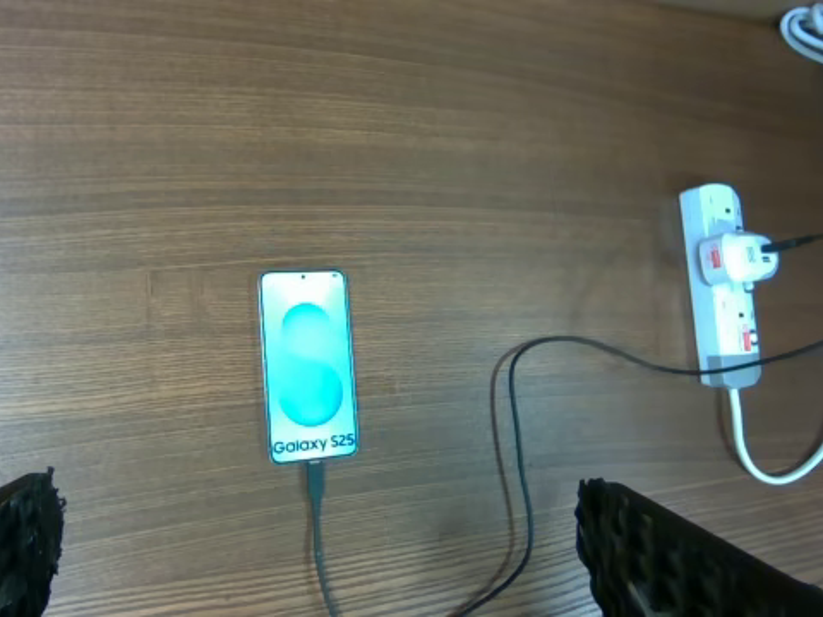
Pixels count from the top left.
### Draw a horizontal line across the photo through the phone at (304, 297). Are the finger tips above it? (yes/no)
no

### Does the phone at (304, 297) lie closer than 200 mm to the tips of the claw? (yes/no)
no

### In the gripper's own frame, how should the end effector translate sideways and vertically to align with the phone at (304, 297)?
20 mm to the left, 111 mm down

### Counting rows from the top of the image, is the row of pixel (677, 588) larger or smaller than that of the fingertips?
larger

